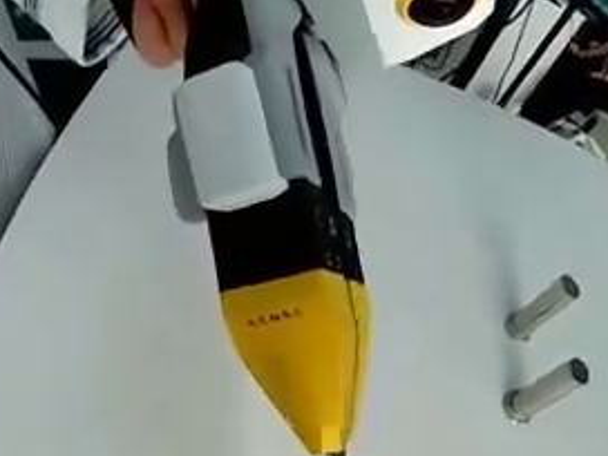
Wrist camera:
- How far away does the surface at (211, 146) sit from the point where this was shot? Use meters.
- Estimated at 0.100 m.
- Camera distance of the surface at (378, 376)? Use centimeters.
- Its depth is about 28.2 cm.
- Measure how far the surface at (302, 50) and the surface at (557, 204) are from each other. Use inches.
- About 18.4 in.
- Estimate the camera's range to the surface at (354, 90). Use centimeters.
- It's about 49.0 cm away.
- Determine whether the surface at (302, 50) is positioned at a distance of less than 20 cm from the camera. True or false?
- True.
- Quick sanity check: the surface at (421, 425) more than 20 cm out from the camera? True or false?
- True.
